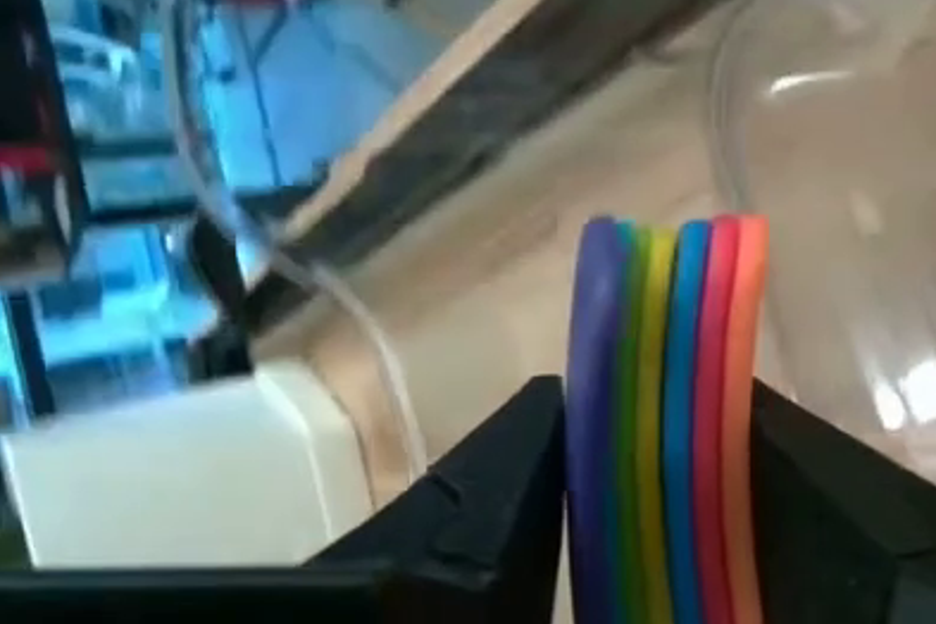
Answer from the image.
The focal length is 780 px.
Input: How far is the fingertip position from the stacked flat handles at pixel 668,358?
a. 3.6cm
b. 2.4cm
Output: b.
